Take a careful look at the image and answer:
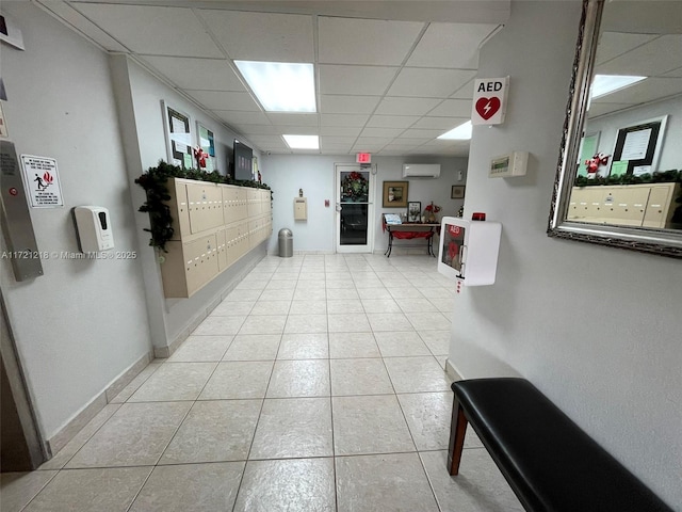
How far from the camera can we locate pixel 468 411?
121cm

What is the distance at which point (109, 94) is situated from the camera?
187 cm

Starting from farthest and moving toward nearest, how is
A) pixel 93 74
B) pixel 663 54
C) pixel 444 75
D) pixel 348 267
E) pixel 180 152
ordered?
pixel 348 267, pixel 180 152, pixel 444 75, pixel 93 74, pixel 663 54

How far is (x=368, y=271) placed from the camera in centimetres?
522

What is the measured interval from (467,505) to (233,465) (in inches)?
47.1

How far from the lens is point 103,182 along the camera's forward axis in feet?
5.94

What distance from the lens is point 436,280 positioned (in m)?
4.68

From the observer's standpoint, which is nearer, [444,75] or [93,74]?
[93,74]

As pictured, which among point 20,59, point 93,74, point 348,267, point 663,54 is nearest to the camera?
point 663,54

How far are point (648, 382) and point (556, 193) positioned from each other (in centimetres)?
77

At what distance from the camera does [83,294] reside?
1.66 metres

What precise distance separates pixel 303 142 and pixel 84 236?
3959 millimetres

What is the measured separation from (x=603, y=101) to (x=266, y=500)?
2257mm

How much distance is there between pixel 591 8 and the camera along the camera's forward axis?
1.03m

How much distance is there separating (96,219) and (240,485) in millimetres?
1750

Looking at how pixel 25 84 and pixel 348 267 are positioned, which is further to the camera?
pixel 348 267

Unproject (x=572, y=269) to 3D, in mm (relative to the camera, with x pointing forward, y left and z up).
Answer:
(1124, -997, -57)

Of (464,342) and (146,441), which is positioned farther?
(464,342)

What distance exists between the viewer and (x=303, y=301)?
3.67 meters

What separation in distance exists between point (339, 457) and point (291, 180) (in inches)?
226

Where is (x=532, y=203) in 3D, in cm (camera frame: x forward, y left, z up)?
(135, -99, 27)

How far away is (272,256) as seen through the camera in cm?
638

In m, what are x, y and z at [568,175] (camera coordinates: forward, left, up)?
(1.13, -0.98, 0.35)
